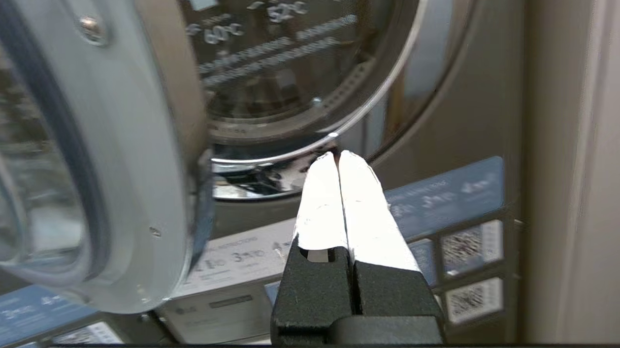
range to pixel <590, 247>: 525 mm.
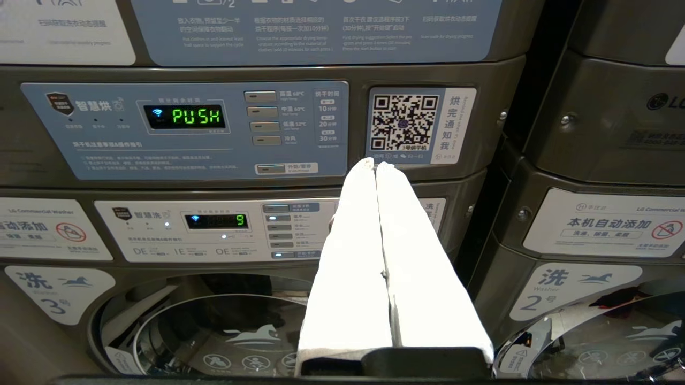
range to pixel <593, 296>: 532 mm.
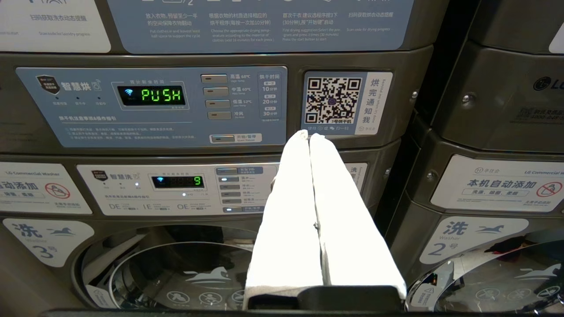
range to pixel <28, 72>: 301 mm.
